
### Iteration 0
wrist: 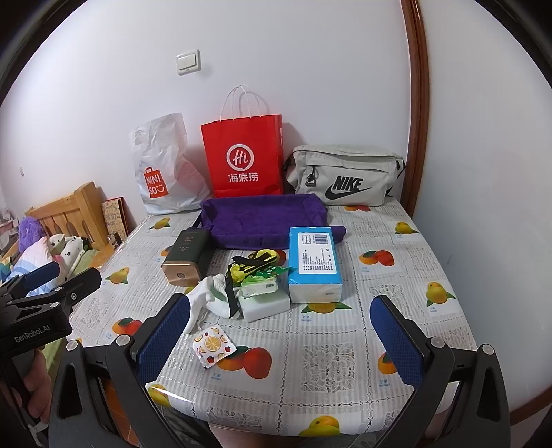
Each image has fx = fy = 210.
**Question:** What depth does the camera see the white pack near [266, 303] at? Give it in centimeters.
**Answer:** 32.9

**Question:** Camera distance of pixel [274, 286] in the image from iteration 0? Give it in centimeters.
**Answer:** 31.4

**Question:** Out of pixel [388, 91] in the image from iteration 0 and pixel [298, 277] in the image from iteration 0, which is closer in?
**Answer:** pixel [298, 277] in the image from iteration 0


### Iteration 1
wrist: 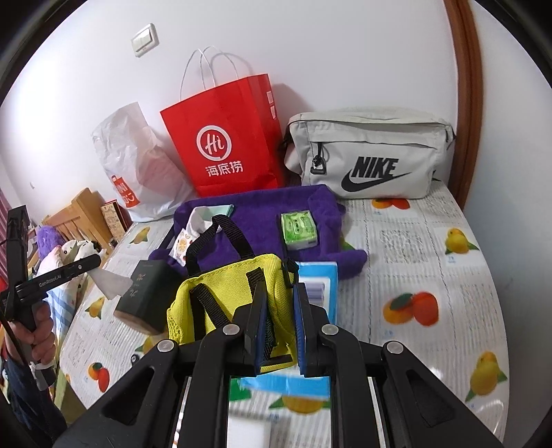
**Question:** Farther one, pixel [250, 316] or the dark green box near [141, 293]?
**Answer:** dark green box near [141, 293]

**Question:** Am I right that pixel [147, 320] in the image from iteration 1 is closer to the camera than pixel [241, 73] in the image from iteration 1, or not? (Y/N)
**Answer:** Y

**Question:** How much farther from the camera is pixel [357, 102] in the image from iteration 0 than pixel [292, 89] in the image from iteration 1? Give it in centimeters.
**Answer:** 17.5

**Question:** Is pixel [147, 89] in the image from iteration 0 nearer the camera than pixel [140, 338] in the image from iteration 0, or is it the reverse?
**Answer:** pixel [140, 338] in the image from iteration 0

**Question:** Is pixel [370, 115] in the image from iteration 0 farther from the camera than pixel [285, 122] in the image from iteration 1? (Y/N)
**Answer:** Y

